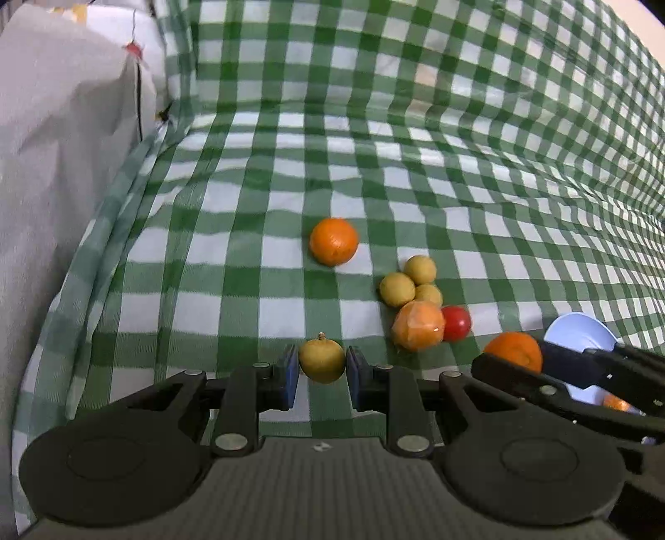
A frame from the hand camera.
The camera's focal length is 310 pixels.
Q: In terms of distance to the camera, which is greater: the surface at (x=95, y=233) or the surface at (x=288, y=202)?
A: surface at (x=288, y=202)
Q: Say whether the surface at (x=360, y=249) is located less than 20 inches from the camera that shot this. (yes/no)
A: yes
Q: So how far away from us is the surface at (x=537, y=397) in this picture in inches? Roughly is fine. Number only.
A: 4
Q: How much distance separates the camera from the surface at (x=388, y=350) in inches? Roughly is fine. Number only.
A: 9
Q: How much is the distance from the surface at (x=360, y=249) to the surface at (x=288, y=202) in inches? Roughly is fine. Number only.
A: 3
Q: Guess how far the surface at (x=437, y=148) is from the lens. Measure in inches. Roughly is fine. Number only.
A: 15
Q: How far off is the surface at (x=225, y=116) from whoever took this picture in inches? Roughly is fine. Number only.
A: 15
